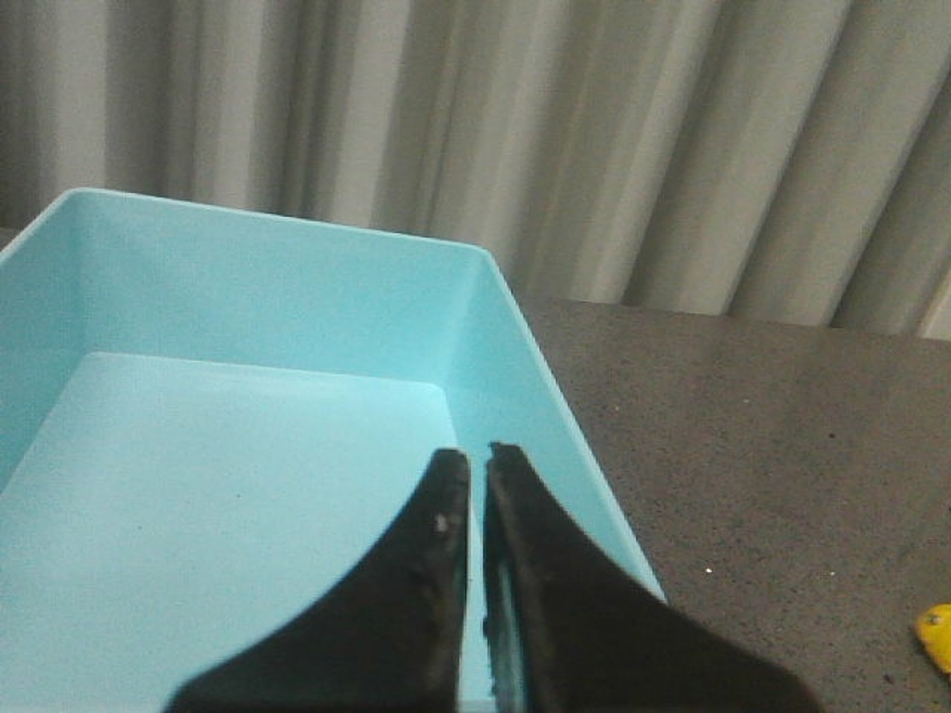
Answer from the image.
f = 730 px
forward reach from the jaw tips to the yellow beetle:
19.8 cm
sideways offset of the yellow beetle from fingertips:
23.5 cm to the right
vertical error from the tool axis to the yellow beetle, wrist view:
20.3 cm down
